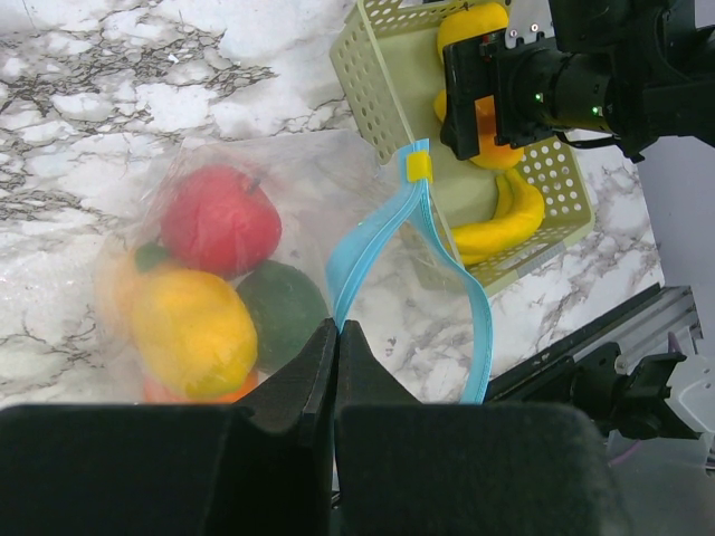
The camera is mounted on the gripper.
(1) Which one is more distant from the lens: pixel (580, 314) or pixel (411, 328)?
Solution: Pixel (580, 314)
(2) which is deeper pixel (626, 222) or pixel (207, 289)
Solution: Pixel (626, 222)
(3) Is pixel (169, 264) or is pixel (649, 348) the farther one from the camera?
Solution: Pixel (649, 348)
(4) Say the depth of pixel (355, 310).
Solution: 43.8 cm
